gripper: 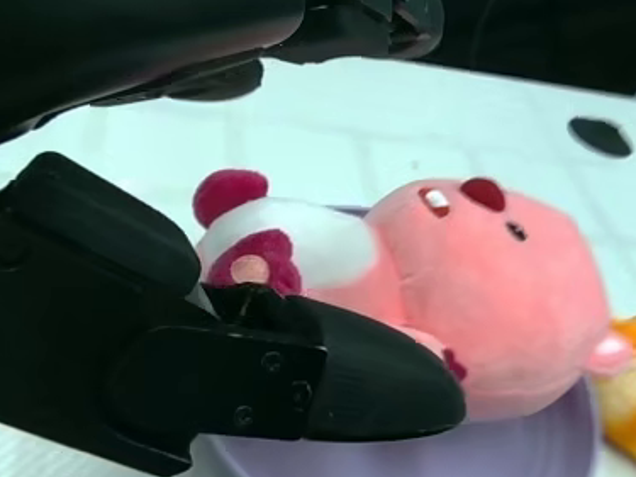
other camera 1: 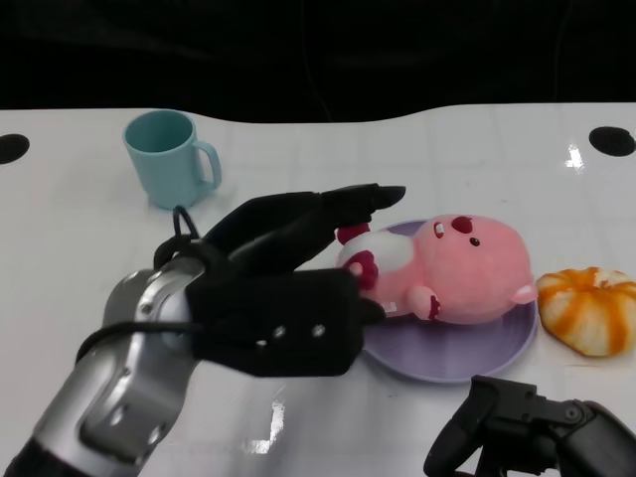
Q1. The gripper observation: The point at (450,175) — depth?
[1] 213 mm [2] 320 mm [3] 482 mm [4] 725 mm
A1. [3]

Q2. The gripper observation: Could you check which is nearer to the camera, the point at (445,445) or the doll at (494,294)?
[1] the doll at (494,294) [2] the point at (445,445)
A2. [1]

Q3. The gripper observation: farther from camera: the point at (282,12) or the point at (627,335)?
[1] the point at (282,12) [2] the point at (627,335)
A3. [2]

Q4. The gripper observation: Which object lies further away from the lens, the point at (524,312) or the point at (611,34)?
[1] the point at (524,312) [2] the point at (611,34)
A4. [2]

